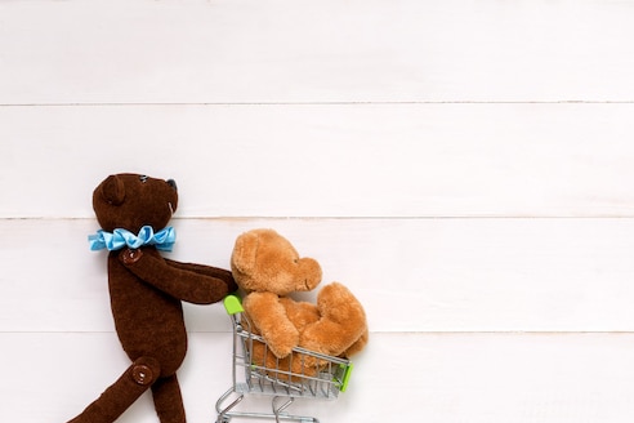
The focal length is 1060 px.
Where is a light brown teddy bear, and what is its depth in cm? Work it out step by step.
Location: (290, 315)
Opposite edges: (237, 237), (338, 356)
Size in the image = √((338 − 237)² + (356 − 237)²) = 156 px
Real size ≈ 12.2 cm
Distance from the camera = focal length × real size / size in the image = 1060 × 12.2 / 156 = 82.9 cm
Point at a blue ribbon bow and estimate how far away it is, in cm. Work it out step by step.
Location: (133, 240)
Opposite edges: (89, 240), (175, 237)
Size in the image = √((175 − 89)² + (240 − 237)²) = 86 px
Real size ≈ 6.7 cm
Distance from the camera = focal length × real size / size in the image = 1060 × 6.7 / 86 = 82.6 cm
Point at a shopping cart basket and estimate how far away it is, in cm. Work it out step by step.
Location: (275, 383)
Opposite edges: (232, 363), (334, 399)
Size in the image = √((334 − 232)² + (399 − 363)²) = 108 px
Real size ≈ 8.7 cm
Distance from the camera = focal length × real size / size in the image = 1060 × 8.7 / 108 = 85.4 cm
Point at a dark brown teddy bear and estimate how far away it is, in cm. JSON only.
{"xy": [146, 332], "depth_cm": 84.2}
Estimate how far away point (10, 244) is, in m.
0.88
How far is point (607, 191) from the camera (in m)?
0.89
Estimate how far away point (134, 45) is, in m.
0.88
